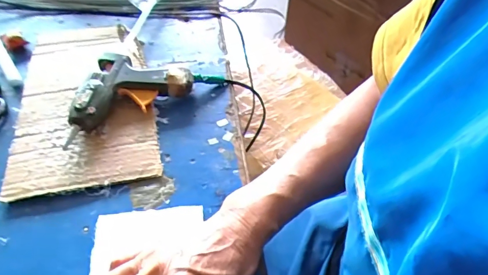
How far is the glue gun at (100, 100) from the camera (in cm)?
40.9
